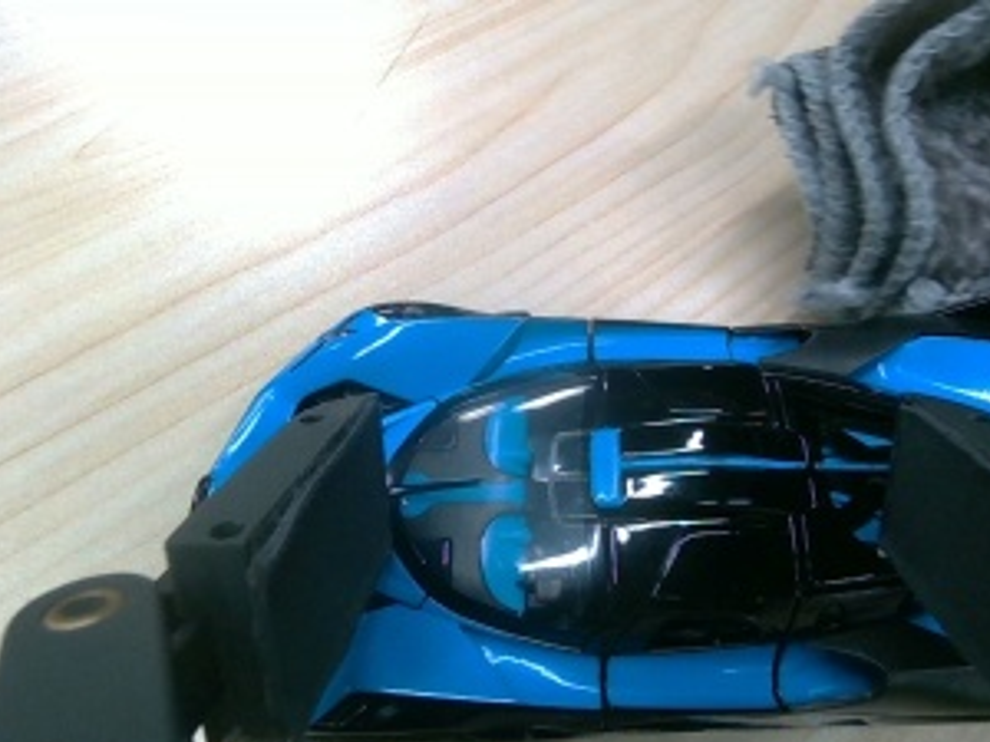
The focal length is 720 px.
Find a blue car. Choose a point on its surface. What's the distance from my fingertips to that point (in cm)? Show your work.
Where the fingertips would meet: at (629, 443), depth ~ 11.4 cm
Blue car: at (638, 578), depth ~ 8.6 cm
Ahead = object depth - fingertip depth = 8.6 - 11.4 = -2.8 cm
Right of the fingertips ~ -0.1 cm
Down from the fingertips ~ 1.4 cm
Distance = sqrt(ahead**2 + right**2 + down**2) = sqrt((-2.8)**2 + (-0.1)**2 + 1.4**2) = 3.1 cm
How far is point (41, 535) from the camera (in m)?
0.12
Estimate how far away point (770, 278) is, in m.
0.16
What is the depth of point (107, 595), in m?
0.06
